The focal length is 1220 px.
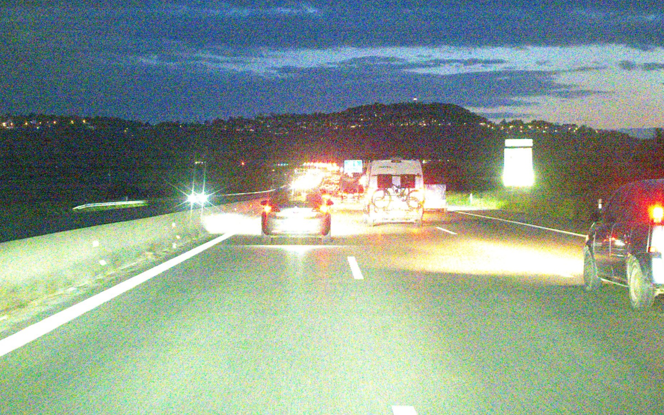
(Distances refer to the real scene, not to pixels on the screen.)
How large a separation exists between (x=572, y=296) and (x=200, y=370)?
316 inches

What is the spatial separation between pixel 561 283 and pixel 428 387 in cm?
1025

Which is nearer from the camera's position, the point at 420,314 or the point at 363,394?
the point at 363,394

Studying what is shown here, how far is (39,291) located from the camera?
49.7ft

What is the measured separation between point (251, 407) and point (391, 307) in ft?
23.6

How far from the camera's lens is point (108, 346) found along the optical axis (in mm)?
11755

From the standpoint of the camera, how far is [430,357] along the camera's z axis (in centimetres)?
1111

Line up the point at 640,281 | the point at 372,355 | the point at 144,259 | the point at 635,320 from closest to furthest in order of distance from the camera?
the point at 372,355, the point at 635,320, the point at 640,281, the point at 144,259

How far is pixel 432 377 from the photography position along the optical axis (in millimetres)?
9965

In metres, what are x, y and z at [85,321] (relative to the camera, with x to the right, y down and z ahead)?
(-2.80, 1.28, 13.89)

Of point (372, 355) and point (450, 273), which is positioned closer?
point (372, 355)

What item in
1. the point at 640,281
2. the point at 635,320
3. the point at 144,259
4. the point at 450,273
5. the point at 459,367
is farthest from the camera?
the point at 144,259

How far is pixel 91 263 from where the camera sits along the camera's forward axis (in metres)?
19.1

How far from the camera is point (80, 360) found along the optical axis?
10695 millimetres

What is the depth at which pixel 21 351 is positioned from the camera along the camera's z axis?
1132 cm

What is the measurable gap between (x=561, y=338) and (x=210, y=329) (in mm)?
3677

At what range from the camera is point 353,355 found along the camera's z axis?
36.4ft

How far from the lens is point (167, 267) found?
74.4 feet

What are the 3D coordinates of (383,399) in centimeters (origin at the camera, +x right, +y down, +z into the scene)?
(37, 138, 886)

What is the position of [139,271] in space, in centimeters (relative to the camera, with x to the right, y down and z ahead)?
(-338, 112, 2155)

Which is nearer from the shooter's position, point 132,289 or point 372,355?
point 372,355

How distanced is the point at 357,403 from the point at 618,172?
6825 centimetres

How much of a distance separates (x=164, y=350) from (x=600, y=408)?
14.5 ft
